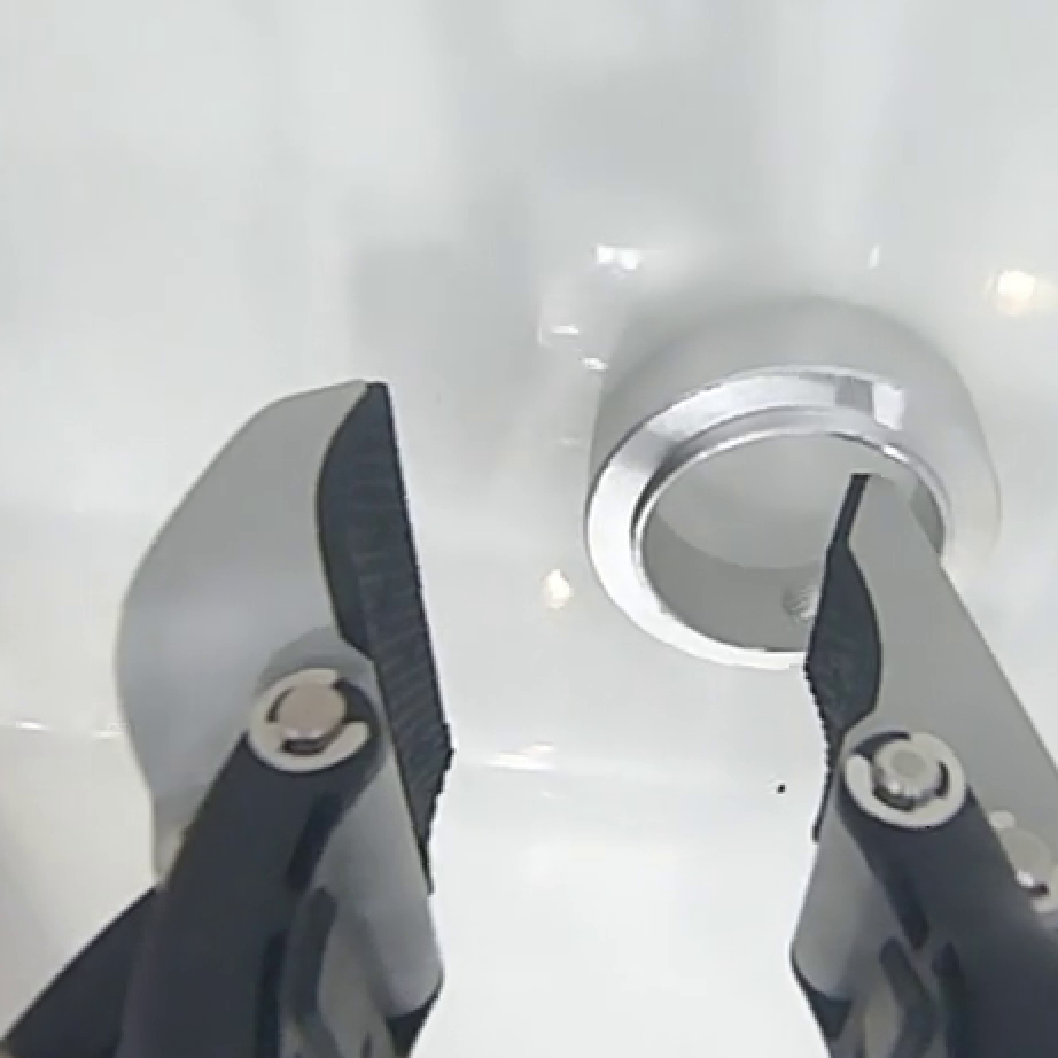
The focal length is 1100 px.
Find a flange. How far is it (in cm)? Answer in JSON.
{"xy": [728, 441], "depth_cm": 12.8}
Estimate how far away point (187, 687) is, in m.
0.10
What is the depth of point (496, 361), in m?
0.14
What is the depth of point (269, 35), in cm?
11.1
